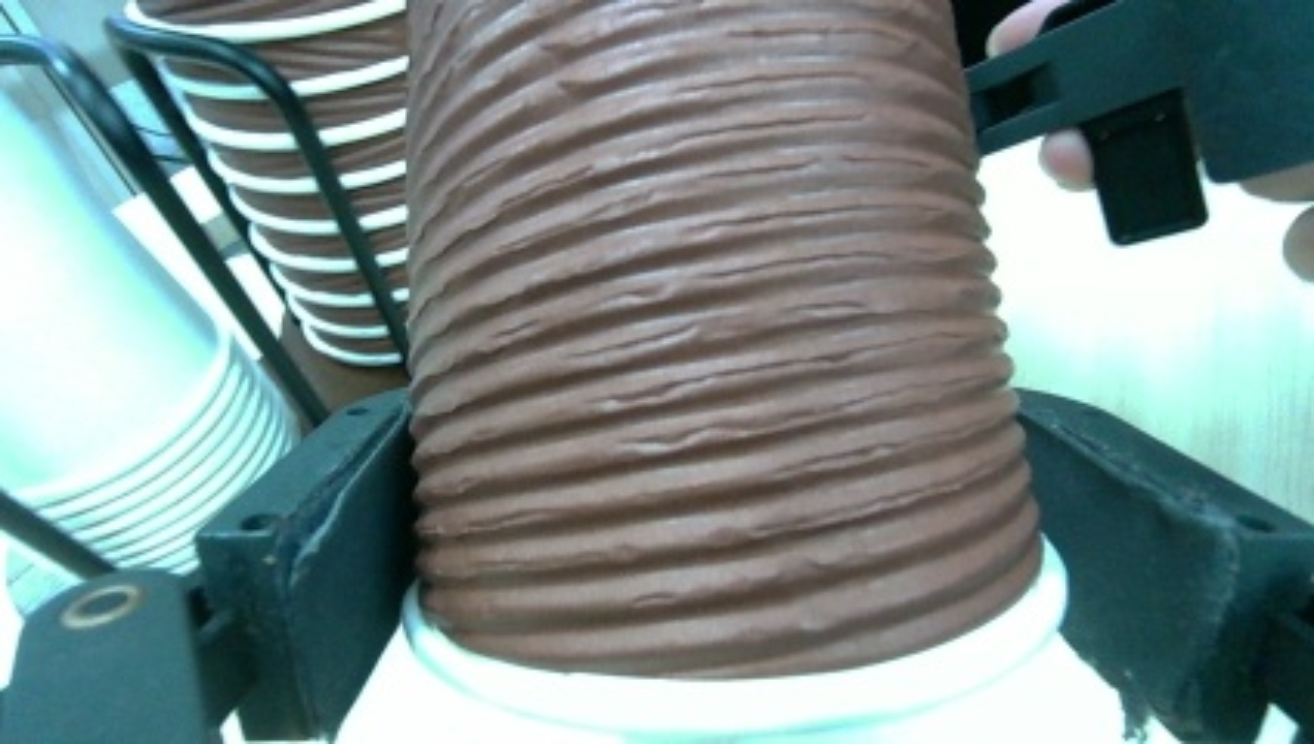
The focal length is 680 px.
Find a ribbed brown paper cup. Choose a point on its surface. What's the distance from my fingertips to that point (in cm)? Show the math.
Where the fingertips would meet: at (714, 417), depth ~ 11.4 cm
Ribbed brown paper cup: at (723, 494), depth ~ 5.3 cm
Forward = object depth - fingertip depth = 5.3 - 11.4 = -6.1 cm
Right of the fingertips ~ -0.4 cm
Down from the fingertips ~ 0.2 cm
Distance = sqrt(forward**2 + right**2 + down**2) = sqrt((-6.1)**2 + (-0.4)**2 + 0.2**2) = 6.1 cm
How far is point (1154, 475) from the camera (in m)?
0.064
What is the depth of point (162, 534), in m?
0.178
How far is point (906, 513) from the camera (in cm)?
5.5
